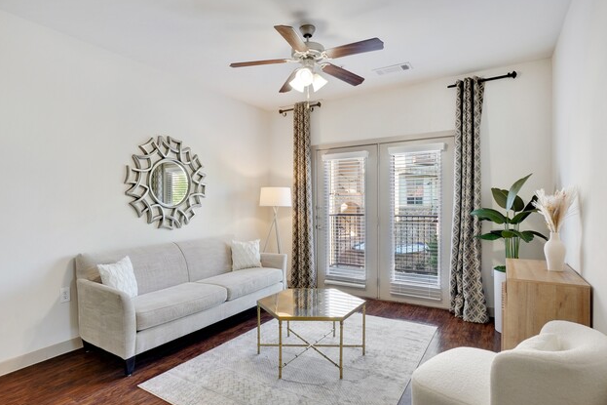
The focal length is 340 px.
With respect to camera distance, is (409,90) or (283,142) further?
(283,142)

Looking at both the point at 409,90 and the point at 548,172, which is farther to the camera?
the point at 409,90

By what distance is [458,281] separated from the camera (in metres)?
3.89

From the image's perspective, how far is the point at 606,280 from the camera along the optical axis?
1.69 metres

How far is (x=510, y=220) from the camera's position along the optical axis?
334cm

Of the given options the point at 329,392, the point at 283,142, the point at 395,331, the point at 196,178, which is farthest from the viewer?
the point at 283,142

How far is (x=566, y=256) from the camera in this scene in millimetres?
2707

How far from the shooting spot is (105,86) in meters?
3.34

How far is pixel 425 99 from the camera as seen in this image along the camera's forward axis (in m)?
4.23

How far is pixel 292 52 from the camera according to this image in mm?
2976

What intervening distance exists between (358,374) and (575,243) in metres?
1.85

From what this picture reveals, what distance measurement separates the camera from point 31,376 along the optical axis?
2.65m

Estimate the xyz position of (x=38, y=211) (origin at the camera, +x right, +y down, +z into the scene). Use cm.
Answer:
(-222, 7, 287)

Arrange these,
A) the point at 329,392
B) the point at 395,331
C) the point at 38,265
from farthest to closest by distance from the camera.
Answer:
the point at 395,331, the point at 38,265, the point at 329,392

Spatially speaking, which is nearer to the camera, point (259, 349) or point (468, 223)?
point (259, 349)

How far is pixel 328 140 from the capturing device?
4976mm

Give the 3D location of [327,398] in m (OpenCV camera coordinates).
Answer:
(0.16, 1.31, 2.29)

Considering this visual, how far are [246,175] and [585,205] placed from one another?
4.01 meters

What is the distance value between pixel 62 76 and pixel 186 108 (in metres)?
1.34

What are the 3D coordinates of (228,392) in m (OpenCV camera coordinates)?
(-0.52, 1.32, 2.38)

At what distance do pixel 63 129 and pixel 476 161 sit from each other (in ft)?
13.7

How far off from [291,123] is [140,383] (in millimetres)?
3940

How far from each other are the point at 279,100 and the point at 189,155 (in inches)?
62.9
